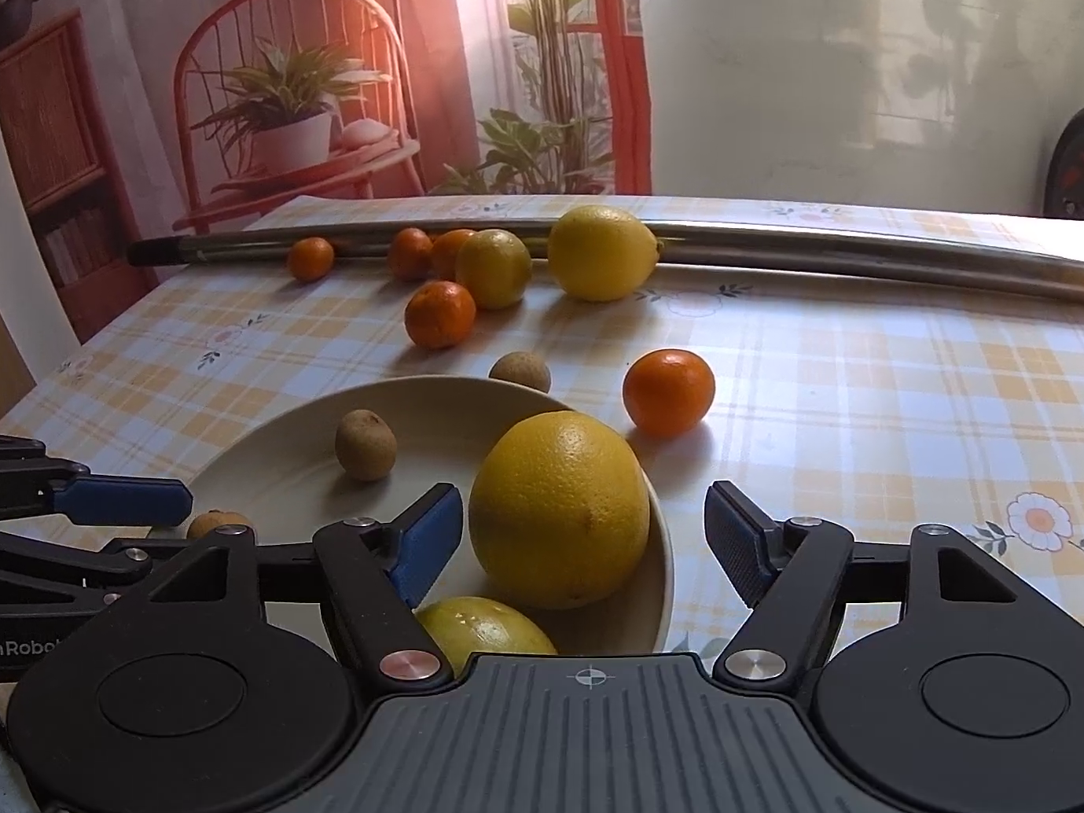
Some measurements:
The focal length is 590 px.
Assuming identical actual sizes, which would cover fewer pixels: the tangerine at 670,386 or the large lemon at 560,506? the tangerine
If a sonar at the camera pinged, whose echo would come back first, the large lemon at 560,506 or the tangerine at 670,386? the large lemon
